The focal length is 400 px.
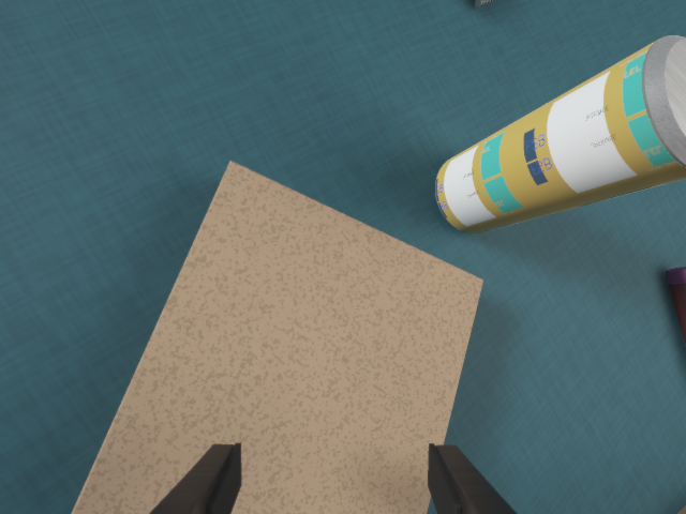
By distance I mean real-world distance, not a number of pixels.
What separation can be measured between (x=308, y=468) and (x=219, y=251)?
103 millimetres

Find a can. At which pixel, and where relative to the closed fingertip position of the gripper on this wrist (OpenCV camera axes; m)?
(577, 146), offset (0.098, -0.112, 0.035)

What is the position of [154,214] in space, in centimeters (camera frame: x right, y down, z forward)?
(-9.2, -2.1, 19.7)

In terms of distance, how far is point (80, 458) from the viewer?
17.4 centimetres

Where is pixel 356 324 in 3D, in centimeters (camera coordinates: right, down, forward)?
(0.6, 3.3, 19.4)

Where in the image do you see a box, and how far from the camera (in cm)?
(293, 363), 18.0 cm

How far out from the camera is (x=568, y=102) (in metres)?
0.17

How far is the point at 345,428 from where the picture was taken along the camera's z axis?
0.608 ft

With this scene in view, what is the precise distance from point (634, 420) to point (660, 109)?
0.857 feet

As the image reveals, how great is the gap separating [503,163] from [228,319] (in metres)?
0.15

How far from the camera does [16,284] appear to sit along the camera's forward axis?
17.3 centimetres

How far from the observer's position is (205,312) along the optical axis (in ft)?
0.56

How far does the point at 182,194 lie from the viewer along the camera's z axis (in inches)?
7.99

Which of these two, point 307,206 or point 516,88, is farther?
point 516,88

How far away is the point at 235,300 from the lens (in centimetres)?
17.5

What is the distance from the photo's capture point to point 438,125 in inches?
10.56

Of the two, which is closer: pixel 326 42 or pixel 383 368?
pixel 383 368

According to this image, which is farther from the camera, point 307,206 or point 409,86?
point 409,86

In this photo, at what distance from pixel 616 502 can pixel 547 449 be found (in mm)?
76
